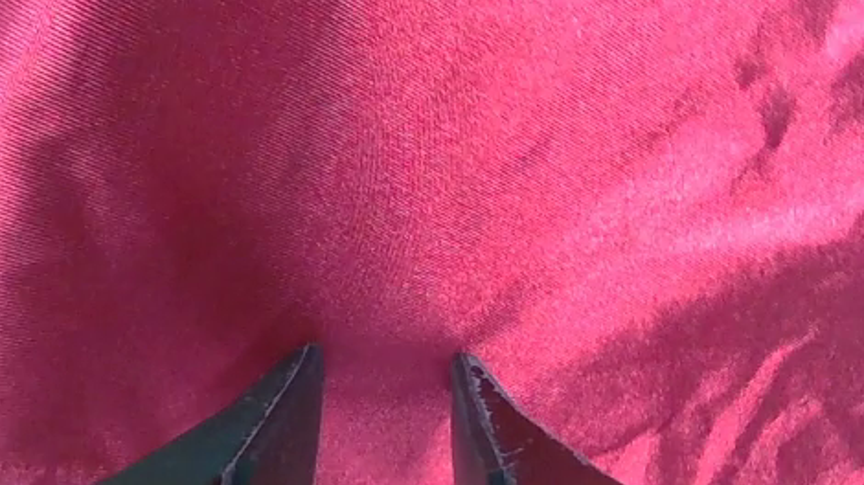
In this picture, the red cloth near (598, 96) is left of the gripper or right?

That's right.

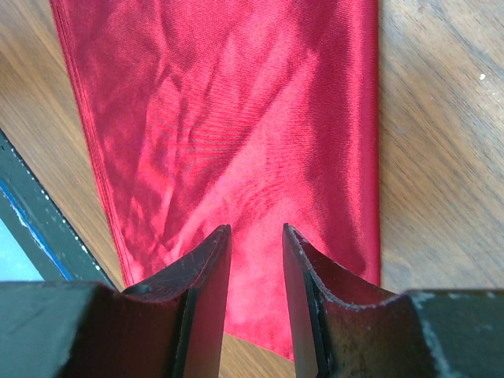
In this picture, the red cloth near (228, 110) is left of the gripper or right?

That's left.

